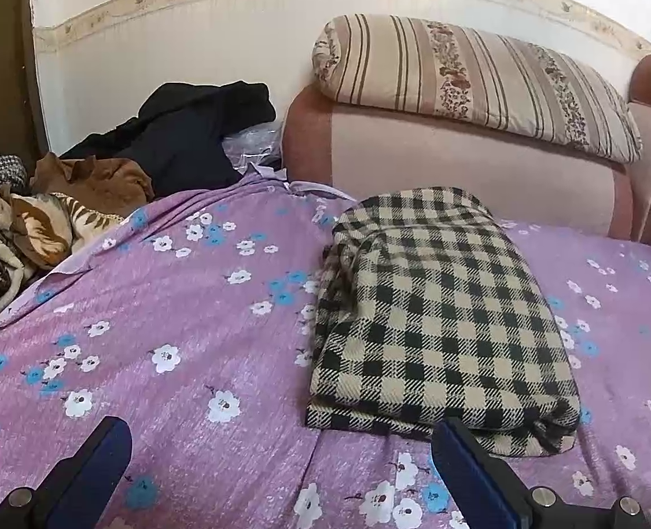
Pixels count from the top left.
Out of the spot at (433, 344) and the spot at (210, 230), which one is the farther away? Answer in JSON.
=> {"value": "spot at (210, 230)"}
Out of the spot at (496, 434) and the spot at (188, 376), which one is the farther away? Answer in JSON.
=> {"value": "spot at (188, 376)"}
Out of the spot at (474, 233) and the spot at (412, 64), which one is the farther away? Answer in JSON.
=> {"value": "spot at (412, 64)"}
